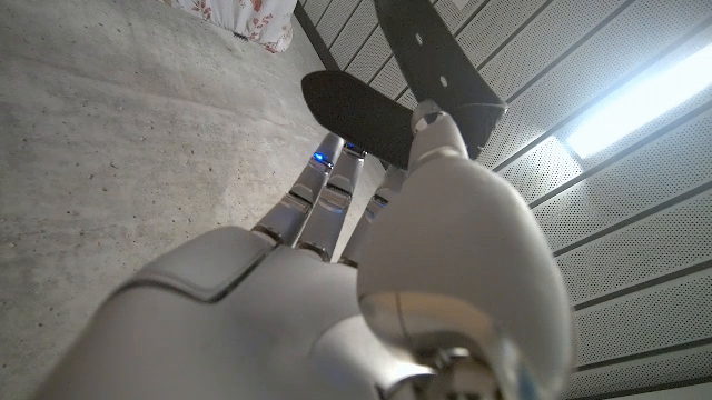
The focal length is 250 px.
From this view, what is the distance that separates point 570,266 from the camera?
105.7 centimetres

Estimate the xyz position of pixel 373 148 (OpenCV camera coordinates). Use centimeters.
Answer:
(0.8, -3.2, 14.3)

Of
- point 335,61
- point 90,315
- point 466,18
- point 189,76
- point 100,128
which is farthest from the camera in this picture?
point 335,61

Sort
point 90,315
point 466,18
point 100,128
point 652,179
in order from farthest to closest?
point 466,18 → point 652,179 → point 100,128 → point 90,315

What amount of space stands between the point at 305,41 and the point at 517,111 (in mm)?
1323

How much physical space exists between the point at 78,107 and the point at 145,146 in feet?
0.390

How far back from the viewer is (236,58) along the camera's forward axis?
0.978 metres

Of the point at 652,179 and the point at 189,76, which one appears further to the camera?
the point at 652,179

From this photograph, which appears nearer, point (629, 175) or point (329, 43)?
point (629, 175)

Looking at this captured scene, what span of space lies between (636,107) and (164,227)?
151.3 centimetres

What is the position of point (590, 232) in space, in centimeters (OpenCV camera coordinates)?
(94.2, 9.1, 101.4)

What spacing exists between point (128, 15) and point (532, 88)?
1455mm

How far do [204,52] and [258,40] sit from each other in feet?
0.624

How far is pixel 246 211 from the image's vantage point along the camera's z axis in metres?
0.645

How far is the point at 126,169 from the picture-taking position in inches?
19.71

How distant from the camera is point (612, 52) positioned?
0.930 meters

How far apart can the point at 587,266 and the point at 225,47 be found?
167.5 centimetres

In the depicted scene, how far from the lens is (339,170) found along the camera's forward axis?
0.141 metres

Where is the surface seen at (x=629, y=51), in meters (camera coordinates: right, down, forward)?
(0.985, -0.533, 0.908)

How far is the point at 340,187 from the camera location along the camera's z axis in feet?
0.443

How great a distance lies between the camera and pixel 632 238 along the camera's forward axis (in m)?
0.949

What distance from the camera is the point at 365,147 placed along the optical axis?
143mm

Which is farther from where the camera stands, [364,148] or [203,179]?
[203,179]
